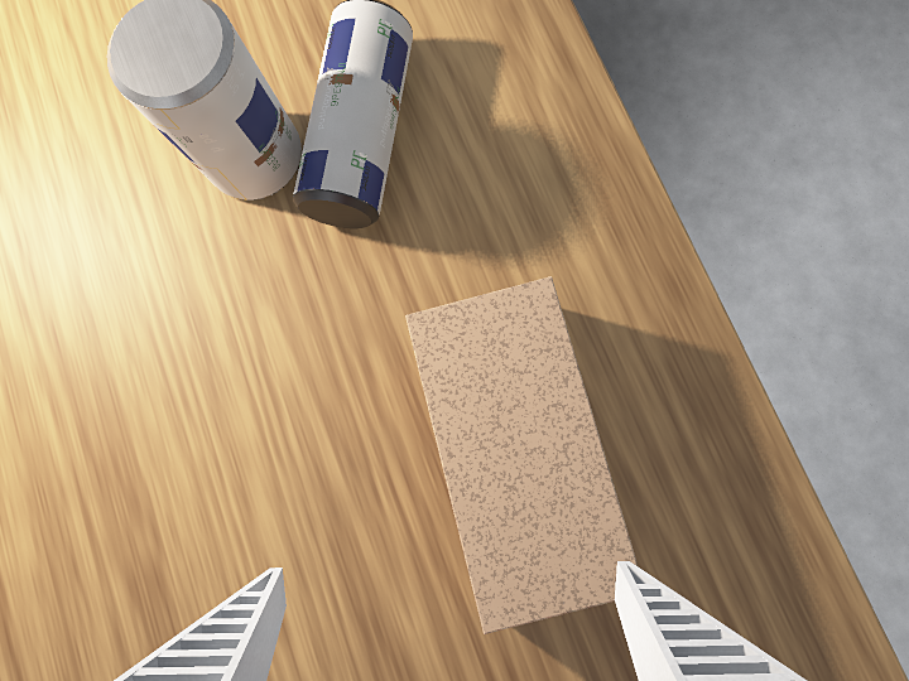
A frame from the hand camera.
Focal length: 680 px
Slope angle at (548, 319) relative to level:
0 degrees
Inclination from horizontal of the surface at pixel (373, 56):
26 degrees
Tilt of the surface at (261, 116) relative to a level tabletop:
90 degrees
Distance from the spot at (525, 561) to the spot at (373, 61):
29.9 centimeters
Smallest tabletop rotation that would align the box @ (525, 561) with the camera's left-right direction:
76 degrees
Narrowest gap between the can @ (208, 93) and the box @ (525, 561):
13.6 centimeters
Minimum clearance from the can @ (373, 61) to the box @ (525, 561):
7.4 centimeters
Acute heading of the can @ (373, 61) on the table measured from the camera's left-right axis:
81 degrees
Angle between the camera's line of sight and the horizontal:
78 degrees
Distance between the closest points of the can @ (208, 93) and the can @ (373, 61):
1.1 centimeters
